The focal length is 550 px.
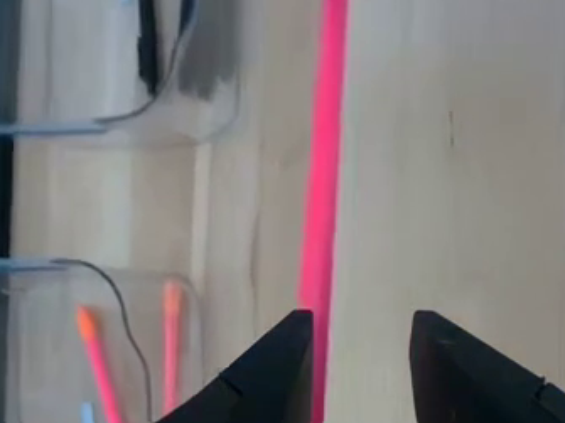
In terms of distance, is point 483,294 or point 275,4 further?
point 275,4

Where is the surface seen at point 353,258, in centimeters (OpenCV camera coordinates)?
(4.5, 3.0, 34.5)

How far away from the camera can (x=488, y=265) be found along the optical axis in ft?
1.053

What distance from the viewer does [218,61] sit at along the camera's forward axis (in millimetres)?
382

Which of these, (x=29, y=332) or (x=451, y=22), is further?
(x=29, y=332)

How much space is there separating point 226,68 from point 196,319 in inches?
6.77

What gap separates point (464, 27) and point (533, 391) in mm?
313

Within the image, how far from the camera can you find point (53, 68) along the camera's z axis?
0.420 metres

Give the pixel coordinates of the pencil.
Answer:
[324,137]

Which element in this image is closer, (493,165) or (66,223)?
(493,165)

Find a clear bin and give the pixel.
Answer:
(24,332)

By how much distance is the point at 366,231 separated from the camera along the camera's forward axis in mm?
344

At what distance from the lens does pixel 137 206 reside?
1.285 ft

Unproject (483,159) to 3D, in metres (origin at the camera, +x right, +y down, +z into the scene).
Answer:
(0.122, -0.032, 0.327)

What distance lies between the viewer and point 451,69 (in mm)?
337

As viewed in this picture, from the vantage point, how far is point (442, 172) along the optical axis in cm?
33.3

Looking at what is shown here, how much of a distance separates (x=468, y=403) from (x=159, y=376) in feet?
1.098

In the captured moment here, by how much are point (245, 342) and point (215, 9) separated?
0.228 meters

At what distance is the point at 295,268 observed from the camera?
1.166 feet
